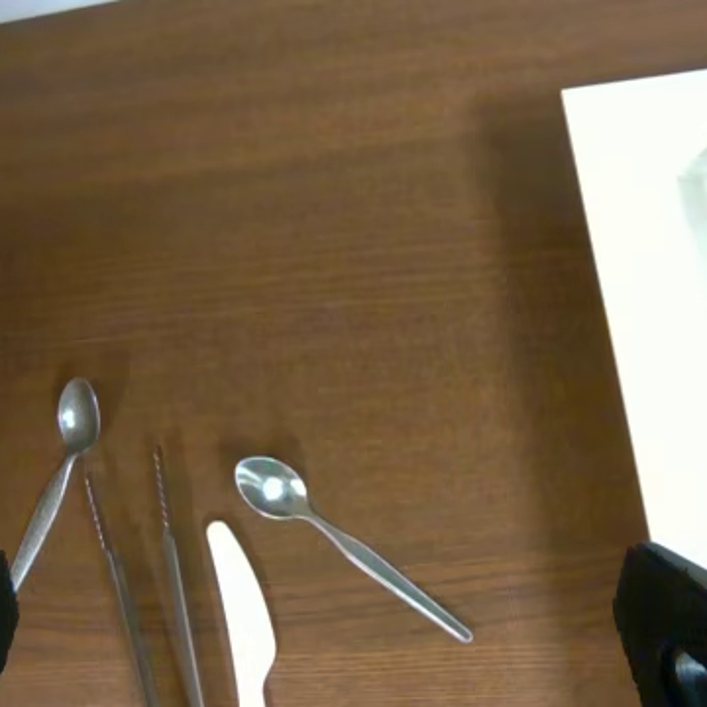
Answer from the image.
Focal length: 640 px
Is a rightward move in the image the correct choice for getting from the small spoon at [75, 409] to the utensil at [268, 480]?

Yes.

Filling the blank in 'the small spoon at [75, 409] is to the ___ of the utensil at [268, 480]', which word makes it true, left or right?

Left.

